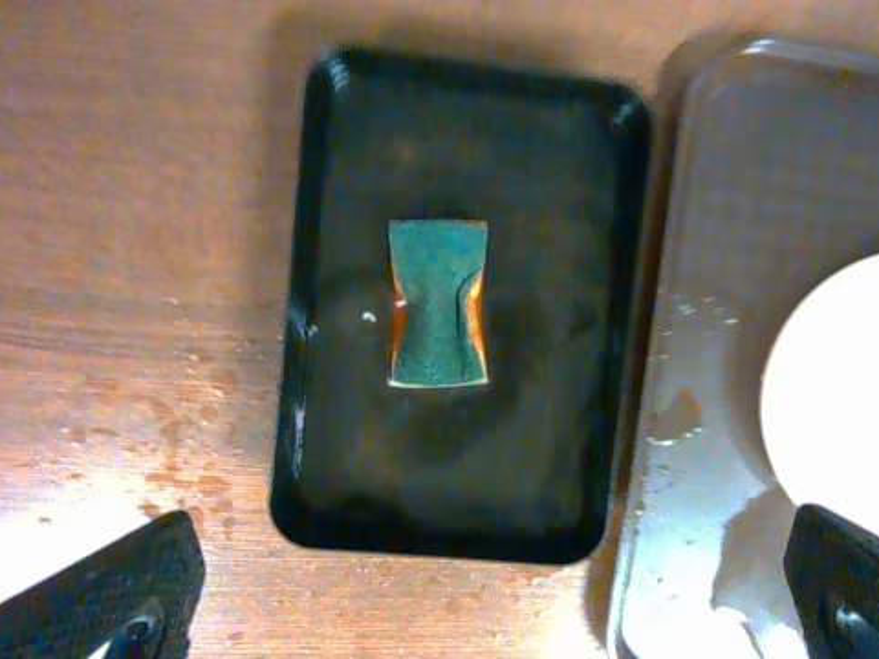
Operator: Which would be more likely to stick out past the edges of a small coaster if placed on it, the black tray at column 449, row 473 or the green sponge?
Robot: the black tray
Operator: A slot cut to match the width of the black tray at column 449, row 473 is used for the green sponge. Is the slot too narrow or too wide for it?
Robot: too wide
